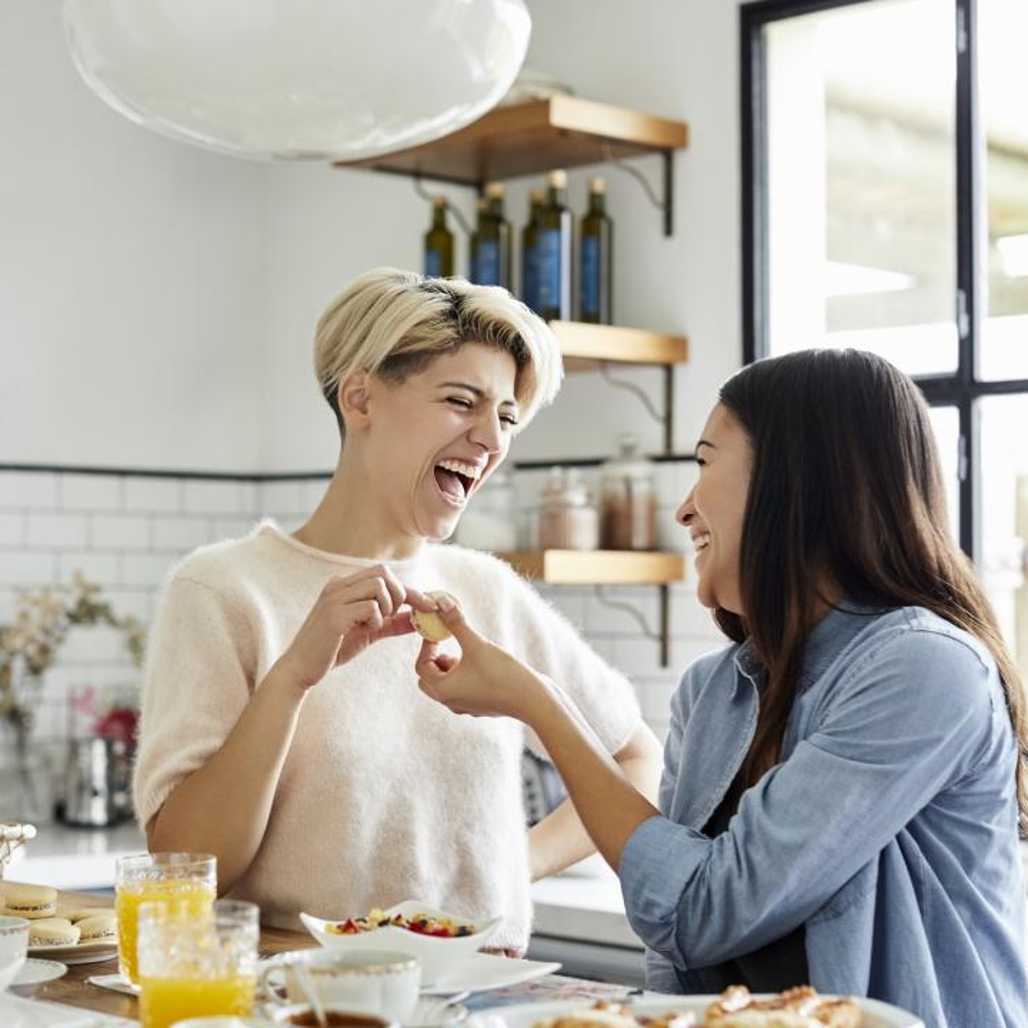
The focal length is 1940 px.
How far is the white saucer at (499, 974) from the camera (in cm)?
180.2
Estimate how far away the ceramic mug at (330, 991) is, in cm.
147.5
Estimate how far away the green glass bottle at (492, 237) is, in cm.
446.5
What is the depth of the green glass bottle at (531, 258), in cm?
438.7
